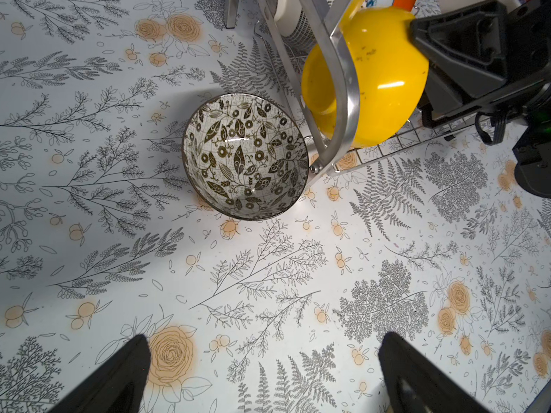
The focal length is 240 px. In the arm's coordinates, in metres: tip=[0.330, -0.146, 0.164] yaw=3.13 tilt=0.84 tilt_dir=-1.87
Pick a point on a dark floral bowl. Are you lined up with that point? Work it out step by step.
Dark floral bowl: at (243, 145)
Going straight down, the gripper lands at: (216, 315)
Error right in the picture: about 0.017 m
Error up in the picture: about 0.165 m
Picture right, in the arm's axes = (cos(yaw), sin(yaw)) = (cos(3.13), sin(3.13)) = (-1.000, 0.012)
Picture up, in the arm's axes = (-sin(yaw), cos(yaw)) = (-0.012, -1.000)
Move = error right * picture right + error up * picture up = 0.017 * (-1.000, 0.012) + 0.165 * (-0.012, -1.000) = (-0.019, -0.165) m
Target = tip + move = (0.330, -0.146) + (-0.019, -0.165) = (0.311, -0.311) m
Distance to move = sqrt((-0.019)^2 + (-0.165)^2) = 0.166 m
Lined up (within 0.02 m)? 0.166 >= 0.02, so no
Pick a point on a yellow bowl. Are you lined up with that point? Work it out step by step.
Yellow bowl: at (391, 66)
Going straight down, the gripper lands at: (216, 315)
Error right in the picture: about 0.097 m
Error up in the picture: about 0.164 m
Picture right, in the arm's axes = (cos(yaw), sin(yaw)) = (cos(3.13), sin(3.13)) = (-1.000, 0.012)
Picture up, in the arm's axes = (-sin(yaw), cos(yaw)) = (-0.012, -1.000)
Move = error right * picture right + error up * picture up = 0.097 * (-1.000, 0.012) + 0.164 * (-0.012, -1.000) = (-0.099, -0.163) m
Target = tip + move = (0.330, -0.146) + (-0.099, -0.163) = (0.231, -0.309) m
Distance to move = sqrt((-0.099)^2 + (-0.163)^2) = 0.191 m
Lined up (within 0.02 m)? 0.191 >= 0.02, so no
